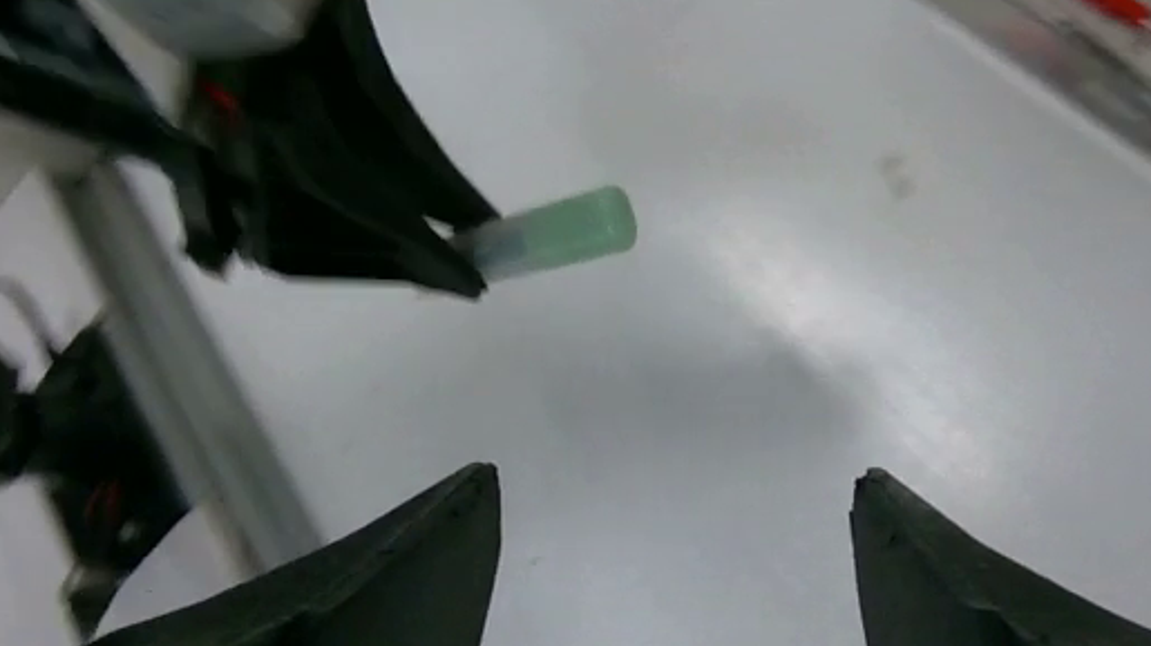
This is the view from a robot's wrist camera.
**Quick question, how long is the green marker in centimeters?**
6.4

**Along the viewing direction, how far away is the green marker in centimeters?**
30.5

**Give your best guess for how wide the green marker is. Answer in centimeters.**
2.1

